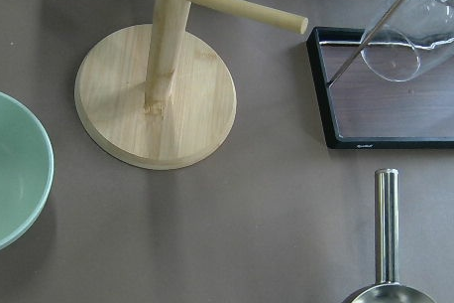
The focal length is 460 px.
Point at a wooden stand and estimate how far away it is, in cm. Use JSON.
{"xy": [155, 90], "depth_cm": 39.9}
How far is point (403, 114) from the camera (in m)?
0.464
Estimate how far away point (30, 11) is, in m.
0.440
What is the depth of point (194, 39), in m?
0.447
